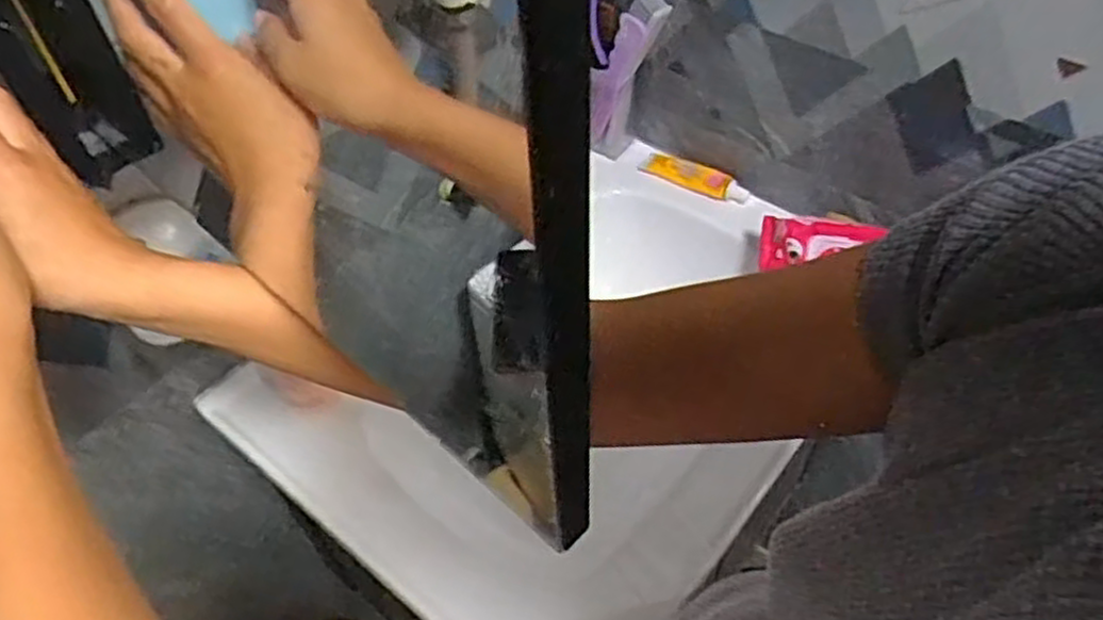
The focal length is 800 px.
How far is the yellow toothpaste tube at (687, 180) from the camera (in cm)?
97.2
